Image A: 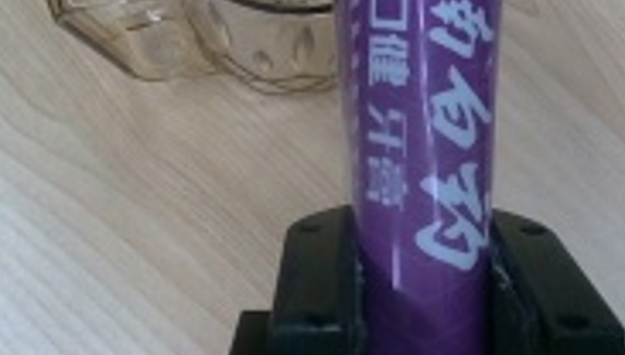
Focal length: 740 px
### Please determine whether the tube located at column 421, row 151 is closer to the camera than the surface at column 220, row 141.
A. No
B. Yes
B

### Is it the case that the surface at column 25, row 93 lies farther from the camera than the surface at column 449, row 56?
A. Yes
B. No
A

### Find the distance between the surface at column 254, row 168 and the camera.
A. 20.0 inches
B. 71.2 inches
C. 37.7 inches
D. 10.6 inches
D

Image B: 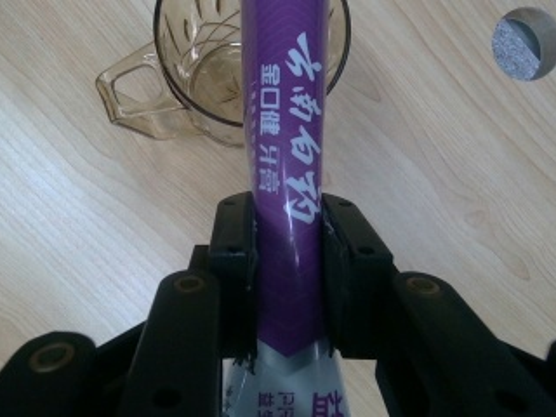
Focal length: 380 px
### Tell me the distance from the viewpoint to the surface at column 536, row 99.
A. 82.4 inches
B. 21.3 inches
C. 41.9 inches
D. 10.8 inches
D

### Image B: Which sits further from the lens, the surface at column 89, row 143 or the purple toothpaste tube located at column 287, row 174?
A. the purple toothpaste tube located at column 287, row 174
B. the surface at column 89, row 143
B

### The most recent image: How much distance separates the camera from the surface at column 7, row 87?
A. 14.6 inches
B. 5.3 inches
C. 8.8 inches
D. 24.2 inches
C

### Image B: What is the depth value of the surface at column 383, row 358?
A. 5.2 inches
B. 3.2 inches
B

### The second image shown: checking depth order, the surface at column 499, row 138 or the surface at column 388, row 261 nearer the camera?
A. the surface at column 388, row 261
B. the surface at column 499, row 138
A

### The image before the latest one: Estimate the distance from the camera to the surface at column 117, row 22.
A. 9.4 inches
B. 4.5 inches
A

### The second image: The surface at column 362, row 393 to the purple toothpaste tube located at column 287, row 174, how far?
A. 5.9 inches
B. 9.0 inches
B

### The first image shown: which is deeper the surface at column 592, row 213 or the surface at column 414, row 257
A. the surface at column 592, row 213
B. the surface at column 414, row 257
A

